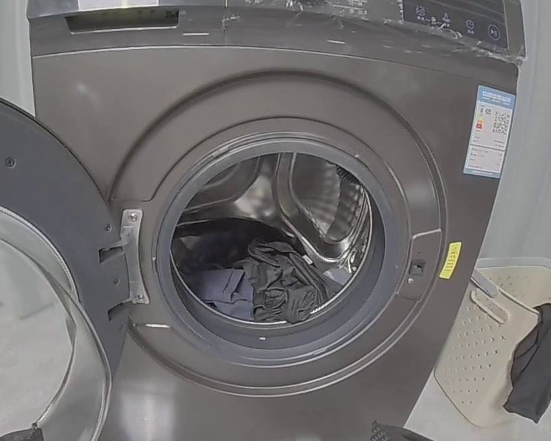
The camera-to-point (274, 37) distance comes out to 0.345 m.
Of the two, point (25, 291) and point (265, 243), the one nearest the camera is point (265, 243).
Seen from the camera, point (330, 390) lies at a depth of 0.527 m.
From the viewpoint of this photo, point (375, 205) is 0.445 m away.
